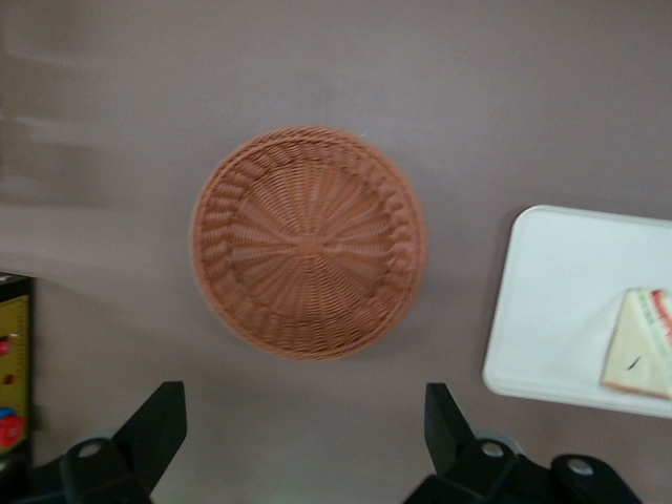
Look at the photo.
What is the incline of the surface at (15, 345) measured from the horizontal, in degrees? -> 90
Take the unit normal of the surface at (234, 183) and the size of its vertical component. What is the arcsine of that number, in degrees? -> 32
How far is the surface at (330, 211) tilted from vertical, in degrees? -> 88
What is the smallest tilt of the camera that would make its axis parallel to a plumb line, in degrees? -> 10
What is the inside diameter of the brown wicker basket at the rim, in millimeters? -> 273
